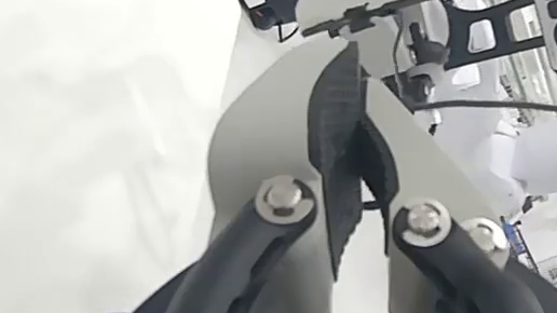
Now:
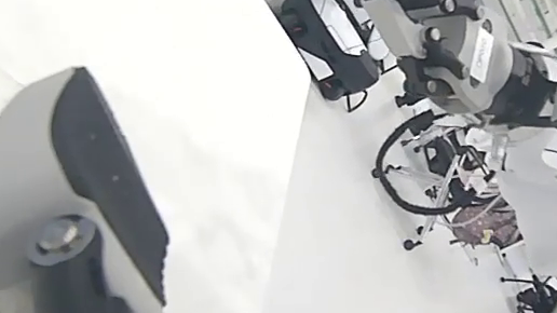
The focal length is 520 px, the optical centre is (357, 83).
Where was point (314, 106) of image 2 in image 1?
[245, 35]
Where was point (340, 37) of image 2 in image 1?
out of view
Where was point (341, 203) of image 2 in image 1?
hidden
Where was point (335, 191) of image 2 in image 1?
hidden
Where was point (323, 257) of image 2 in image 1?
hidden
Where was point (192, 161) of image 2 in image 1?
[100, 118]
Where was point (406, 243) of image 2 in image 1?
hidden
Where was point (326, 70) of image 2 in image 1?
out of view
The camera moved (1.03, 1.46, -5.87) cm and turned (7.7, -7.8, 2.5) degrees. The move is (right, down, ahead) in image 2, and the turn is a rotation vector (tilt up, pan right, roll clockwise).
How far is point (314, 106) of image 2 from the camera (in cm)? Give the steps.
Same point in image 1: (245, 35)
Lens distortion: small
With the camera's turn undone = (245, 35) rotated by (-7.7, 7.8, -2.5) degrees = (317, 109)
Shift in x = 317 - 314 = 3 px, too small to triangulate
Estimated depth ≈ 281.2 cm
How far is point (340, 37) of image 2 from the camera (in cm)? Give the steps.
Same point in image 1: out of view, so can't triangulate
Estimated depth ≈ 275.5 cm
